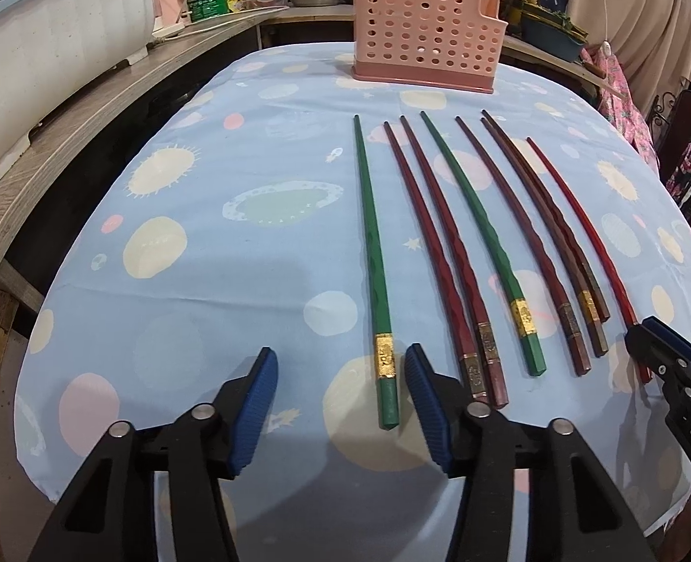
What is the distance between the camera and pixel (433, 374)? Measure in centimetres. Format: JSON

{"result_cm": 9.5}

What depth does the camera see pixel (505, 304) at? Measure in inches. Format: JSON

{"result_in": 5.5}

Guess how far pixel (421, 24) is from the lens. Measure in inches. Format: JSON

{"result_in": 9.2}

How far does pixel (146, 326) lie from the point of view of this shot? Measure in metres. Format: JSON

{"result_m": 0.131}

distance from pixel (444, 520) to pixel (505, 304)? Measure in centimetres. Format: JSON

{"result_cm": 10.7}

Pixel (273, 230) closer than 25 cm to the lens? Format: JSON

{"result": true}

